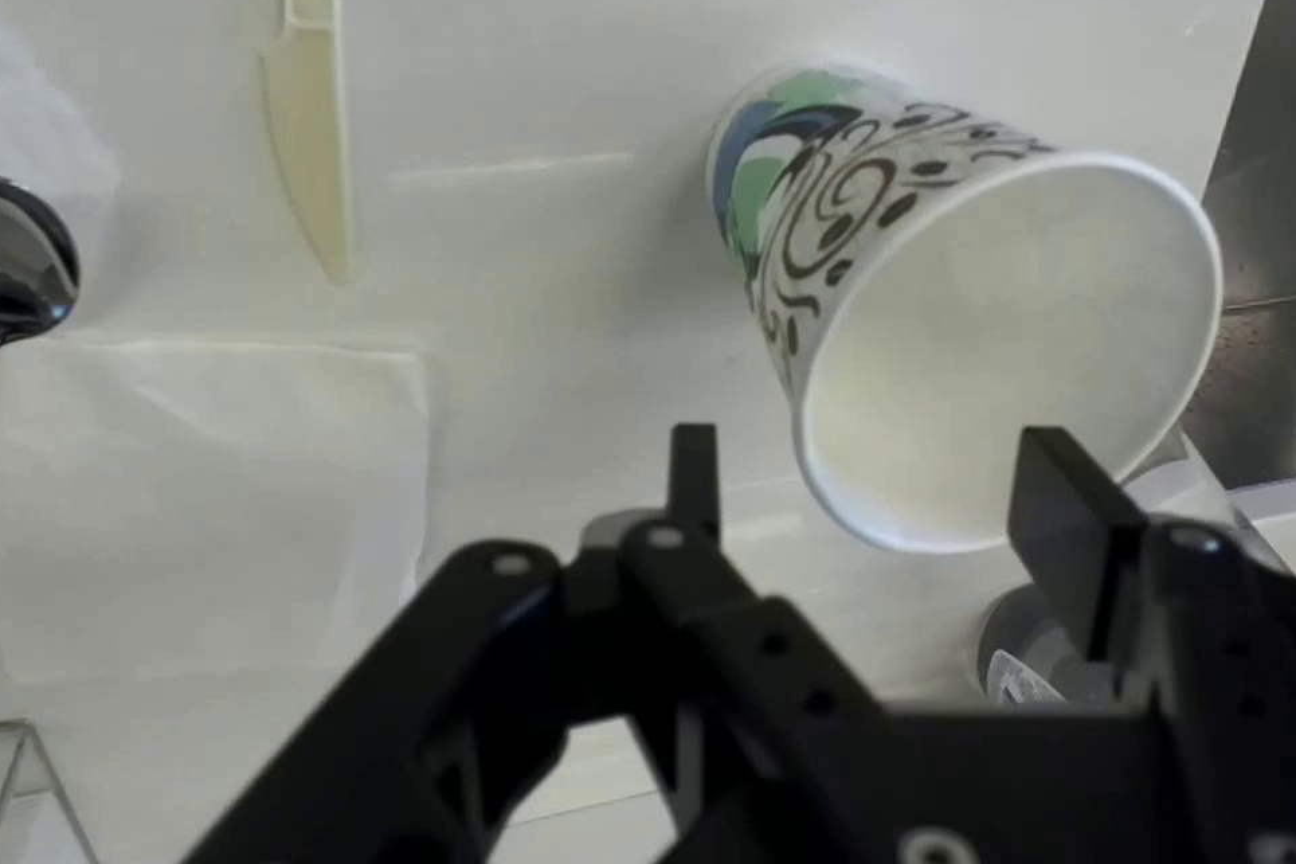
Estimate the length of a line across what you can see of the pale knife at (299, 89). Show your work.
True size ≈ 1.8 cm
Edge pixels: (262, 91), (342, 87)
Apparent size = sqrt((342 - 262)^2 + (91 - 87)^2) = 80 px
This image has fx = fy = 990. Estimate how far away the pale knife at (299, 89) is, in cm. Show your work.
Depth = focal length * true size / apparent size = 990 * 1.8 / 80 = 22.3 cm
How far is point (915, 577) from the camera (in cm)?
39.4
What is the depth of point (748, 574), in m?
0.369
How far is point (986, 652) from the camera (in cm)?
42.3
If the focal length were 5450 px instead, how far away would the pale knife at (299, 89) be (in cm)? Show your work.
Depth = focal length * true size / apparent size = 5450 * 1.8 / 80 = 122.6 cm
